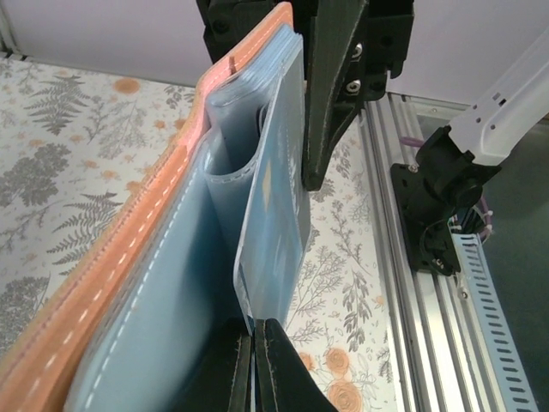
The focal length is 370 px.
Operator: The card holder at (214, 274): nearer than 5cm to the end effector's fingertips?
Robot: yes
